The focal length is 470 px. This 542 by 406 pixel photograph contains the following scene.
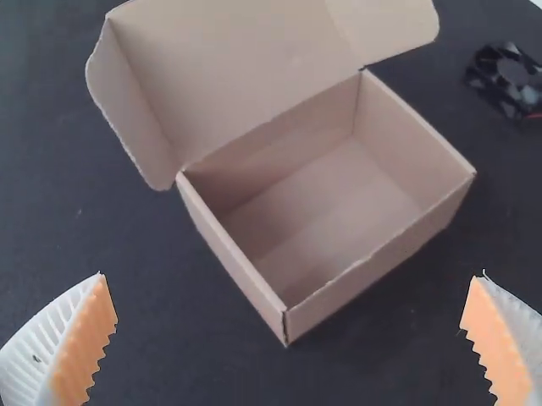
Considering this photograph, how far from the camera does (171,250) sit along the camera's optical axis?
1.257 feet

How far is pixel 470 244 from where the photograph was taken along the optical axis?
0.384 meters

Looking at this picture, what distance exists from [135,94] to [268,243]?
0.557ft

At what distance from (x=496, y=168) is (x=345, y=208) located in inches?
6.49

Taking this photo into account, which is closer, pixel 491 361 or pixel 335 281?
pixel 491 361

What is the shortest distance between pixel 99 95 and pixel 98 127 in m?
0.269

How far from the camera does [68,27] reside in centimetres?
55.6

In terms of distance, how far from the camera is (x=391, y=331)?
347 millimetres

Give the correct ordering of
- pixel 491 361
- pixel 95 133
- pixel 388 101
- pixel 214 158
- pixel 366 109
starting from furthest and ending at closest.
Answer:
1. pixel 95 133
2. pixel 366 109
3. pixel 388 101
4. pixel 214 158
5. pixel 491 361

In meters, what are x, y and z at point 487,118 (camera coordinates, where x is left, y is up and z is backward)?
(-0.211, 0.100, -0.456)

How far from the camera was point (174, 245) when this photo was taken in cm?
38.5

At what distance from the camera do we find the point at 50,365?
8.5cm

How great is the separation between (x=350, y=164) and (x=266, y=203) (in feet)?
0.279

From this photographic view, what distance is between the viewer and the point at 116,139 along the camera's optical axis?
1.458 ft

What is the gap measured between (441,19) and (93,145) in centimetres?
45.8

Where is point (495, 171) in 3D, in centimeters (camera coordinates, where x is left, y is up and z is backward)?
(-20.2, 4.0, -42.2)

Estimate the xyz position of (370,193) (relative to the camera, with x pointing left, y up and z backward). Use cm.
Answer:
(-6.9, 1.6, -40.8)

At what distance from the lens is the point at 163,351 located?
340 millimetres

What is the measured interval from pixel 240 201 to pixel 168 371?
6.16 inches

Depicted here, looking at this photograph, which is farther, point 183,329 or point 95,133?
point 95,133

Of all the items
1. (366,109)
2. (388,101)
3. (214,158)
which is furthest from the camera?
(366,109)

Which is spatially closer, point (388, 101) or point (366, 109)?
point (388, 101)

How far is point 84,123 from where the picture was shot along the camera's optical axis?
0.458m
